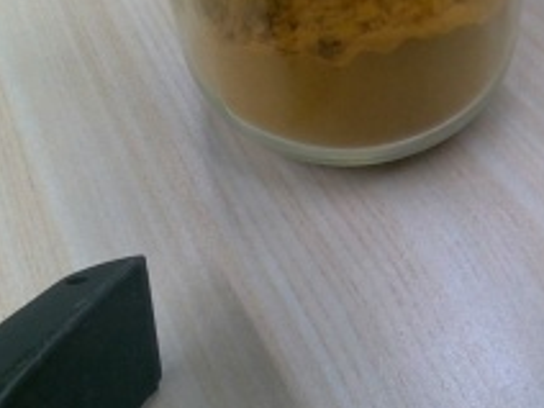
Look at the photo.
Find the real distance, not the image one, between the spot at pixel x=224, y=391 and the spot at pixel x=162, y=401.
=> approx. 1.1 cm
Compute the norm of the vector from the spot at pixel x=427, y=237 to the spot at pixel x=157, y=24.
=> approx. 9.1 cm
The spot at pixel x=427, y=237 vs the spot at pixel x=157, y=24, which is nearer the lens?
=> the spot at pixel x=427, y=237
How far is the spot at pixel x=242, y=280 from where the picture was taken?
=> approx. 11.3 cm
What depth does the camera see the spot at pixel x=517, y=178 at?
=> approx. 11.5 cm
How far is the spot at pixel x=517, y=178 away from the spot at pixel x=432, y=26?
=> approx. 4.2 cm
